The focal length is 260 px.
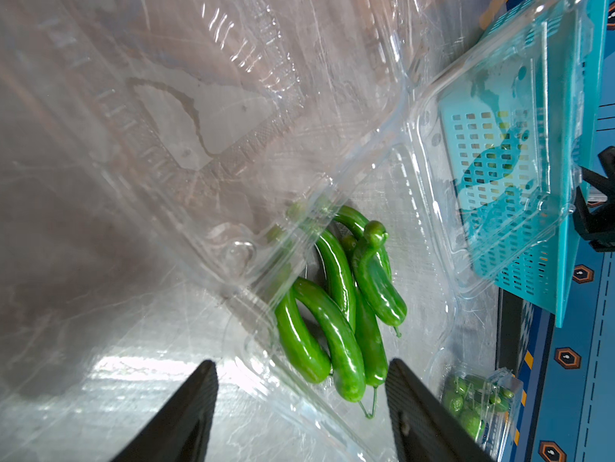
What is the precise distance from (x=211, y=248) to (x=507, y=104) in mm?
269

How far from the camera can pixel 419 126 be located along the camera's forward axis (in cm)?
25.3

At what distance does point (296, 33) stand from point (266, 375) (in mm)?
195

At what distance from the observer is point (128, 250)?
4.27 inches

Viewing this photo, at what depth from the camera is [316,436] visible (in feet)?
0.67

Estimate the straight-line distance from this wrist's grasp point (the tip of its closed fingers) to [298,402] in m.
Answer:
0.11

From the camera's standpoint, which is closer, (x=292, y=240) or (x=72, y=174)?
(x=72, y=174)

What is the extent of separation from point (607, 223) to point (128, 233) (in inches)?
19.62

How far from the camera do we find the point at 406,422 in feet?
0.27

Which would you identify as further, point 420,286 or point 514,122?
point 420,286

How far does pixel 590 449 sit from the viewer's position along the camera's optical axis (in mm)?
544

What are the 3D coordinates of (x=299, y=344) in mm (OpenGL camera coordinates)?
(-5, -60, -146)

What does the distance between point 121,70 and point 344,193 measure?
14.1cm

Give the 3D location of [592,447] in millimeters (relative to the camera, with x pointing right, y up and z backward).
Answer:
(586, -417, -544)

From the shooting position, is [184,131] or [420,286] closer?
[184,131]

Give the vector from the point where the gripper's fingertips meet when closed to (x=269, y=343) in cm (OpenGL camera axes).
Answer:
(-2.3, -1.6, -6.7)

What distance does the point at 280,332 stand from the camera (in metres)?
0.15

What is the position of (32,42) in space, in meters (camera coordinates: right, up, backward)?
(-0.092, 0.059, -0.084)

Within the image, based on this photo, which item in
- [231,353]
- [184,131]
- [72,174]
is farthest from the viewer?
[231,353]

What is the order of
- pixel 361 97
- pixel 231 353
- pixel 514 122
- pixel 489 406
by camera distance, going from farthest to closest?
1. pixel 489 406
2. pixel 514 122
3. pixel 361 97
4. pixel 231 353

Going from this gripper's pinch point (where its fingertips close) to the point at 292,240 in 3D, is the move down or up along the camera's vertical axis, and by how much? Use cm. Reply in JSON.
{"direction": "up", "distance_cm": 4.4}

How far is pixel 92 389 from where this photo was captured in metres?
0.11

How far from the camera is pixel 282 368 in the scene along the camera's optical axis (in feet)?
0.56

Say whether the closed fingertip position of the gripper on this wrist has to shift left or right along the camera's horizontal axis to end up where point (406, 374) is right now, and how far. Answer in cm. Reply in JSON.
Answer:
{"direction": "right", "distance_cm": 3.2}

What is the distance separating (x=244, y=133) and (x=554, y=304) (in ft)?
1.33

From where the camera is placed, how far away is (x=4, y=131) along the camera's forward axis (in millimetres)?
82

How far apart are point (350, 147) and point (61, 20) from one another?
0.515ft
